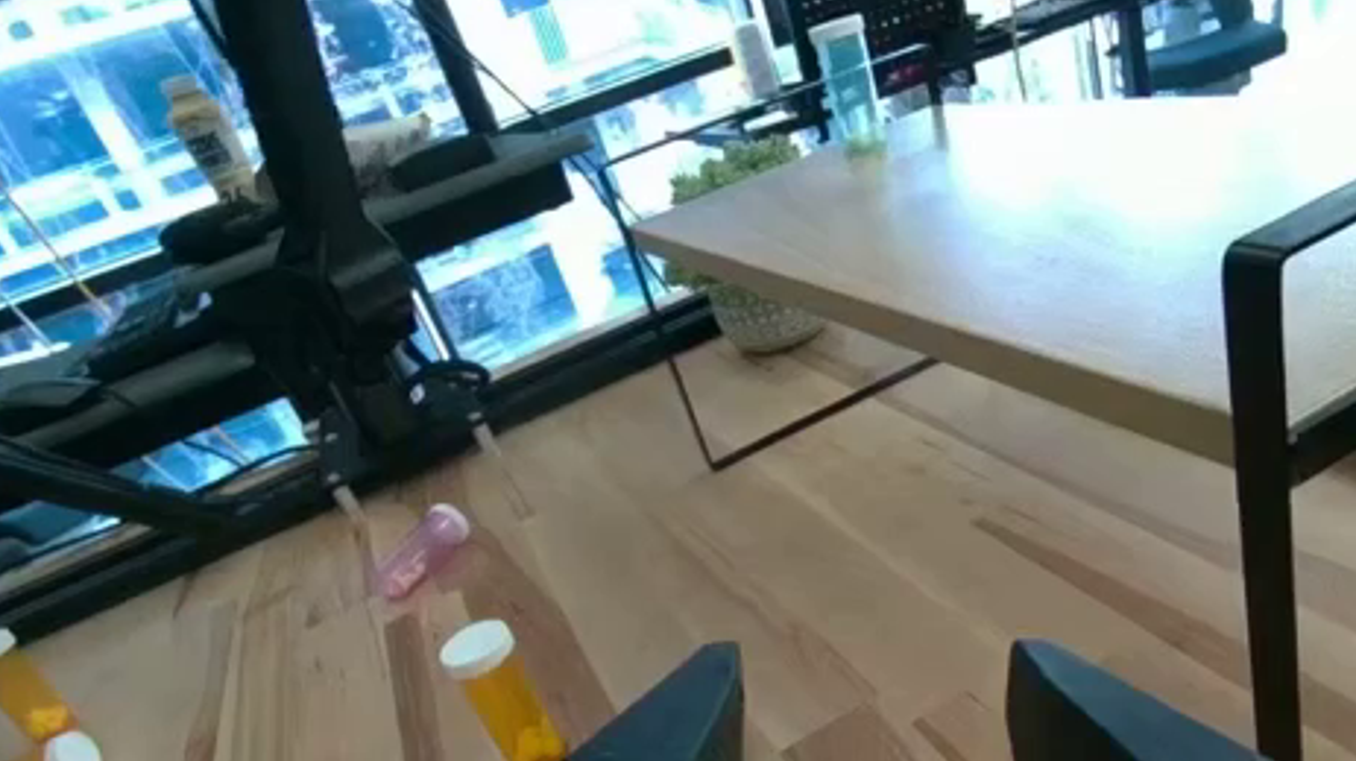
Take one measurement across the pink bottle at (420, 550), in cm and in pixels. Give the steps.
Actual span ≈ 6.3 cm
Opposite edges: (379, 592), (457, 514)
Span in pixels = √((457 - 379)² + (592 - 514)²) = 110 px
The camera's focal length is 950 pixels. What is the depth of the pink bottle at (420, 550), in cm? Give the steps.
Depth = focal length × actual span / span in pixels = 950 × 6.3 / 110 = 54.4 cm
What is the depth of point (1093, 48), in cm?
312.3
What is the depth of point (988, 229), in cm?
30.4
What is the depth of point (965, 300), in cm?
25.6
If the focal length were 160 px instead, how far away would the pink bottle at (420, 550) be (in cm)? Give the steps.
Depth = focal length × actual span / span in pixels = 160 × 6.3 / 110 = 9.2 cm
